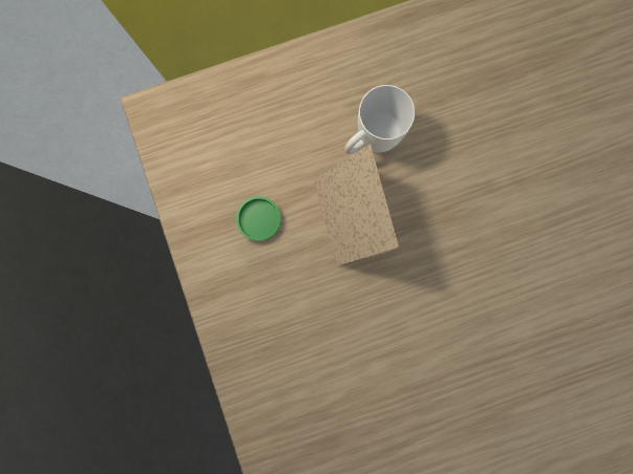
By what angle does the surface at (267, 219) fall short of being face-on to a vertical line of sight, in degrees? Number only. 0
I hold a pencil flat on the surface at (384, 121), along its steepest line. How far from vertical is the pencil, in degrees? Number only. 90
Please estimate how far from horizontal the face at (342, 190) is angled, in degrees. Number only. 56
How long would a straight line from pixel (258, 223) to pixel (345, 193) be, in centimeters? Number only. 14
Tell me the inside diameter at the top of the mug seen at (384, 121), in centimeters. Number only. 7
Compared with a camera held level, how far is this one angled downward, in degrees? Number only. 84
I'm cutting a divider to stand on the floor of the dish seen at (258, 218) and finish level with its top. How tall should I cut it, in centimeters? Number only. 1
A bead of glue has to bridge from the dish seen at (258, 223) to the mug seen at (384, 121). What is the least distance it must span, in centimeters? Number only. 12
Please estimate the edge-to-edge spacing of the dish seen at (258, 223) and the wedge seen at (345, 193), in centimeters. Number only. 6
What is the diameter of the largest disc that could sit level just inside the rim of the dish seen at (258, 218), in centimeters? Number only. 6
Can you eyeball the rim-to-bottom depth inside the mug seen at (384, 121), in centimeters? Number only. 7
